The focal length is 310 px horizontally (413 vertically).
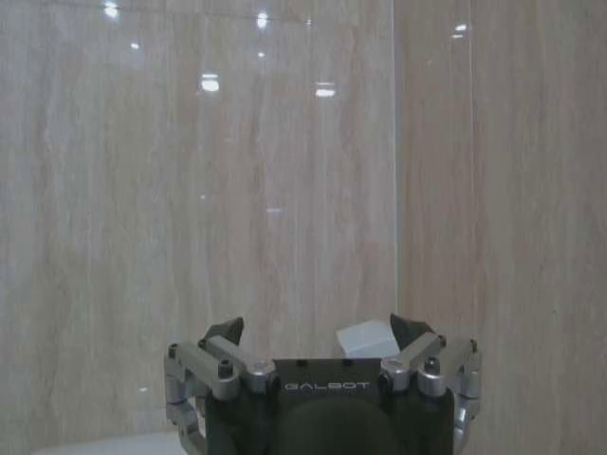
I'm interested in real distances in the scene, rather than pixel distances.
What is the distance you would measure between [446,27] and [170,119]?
50.2cm

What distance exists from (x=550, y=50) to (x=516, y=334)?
0.727 feet

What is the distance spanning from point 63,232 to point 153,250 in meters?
0.163

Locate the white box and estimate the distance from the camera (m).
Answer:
(366, 338), 0.538 m

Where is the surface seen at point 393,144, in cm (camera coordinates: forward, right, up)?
(65.3, 18.7, 14.1)

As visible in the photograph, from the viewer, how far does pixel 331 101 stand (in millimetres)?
639

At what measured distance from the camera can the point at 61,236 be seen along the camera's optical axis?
0.575m

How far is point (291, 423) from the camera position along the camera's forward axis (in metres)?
0.112

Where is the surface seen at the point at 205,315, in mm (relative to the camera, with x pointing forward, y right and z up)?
(605, -195, -120)

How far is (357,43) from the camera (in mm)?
645

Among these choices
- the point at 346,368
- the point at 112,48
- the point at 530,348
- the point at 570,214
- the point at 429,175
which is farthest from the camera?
the point at 112,48

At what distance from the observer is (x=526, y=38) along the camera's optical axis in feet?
1.072

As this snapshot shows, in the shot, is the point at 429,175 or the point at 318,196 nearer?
the point at 429,175

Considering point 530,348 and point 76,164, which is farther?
point 76,164

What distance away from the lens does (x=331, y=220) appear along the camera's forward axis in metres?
0.637

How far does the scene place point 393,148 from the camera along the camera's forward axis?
25.71 inches

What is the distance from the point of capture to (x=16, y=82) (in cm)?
56.8

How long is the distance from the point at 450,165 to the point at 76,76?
0.676 metres
